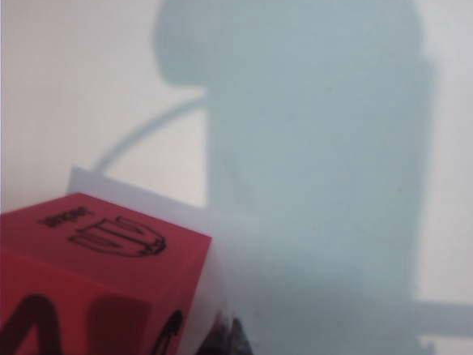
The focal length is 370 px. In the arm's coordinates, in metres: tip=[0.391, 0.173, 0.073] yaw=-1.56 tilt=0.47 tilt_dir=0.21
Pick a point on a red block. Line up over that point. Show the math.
Red block: pixel (100, 275)
Spot straight below the gripper: (250, 279)
Offset right in the image ≈ -0.028 m
Offset up in the image ≈ 0.016 m
Image right, in the arm's axes = (cos(yaw), sin(yaw)) = (cos(-1.56), sin(-1.56)) = (0.011, -1.000)
Image up, in the arm's axes = (-sin(yaw), cos(yaw)) = (1.000, 0.011)
Move = offset right * image right + offset up * image up = -0.028 * (0.011, -1.000) + 0.016 * (1.000, 0.011) = (0.016, 0.028) m
New position = tip + move = (0.391, 0.173) + (0.016, 0.028) = (0.407, 0.201) m
Length of the move = sqrt(0.016^2 + 0.028^2) = 0.032 m
Lined up before the move (within 0.02 m)? 0.032 >= 0.02, so no
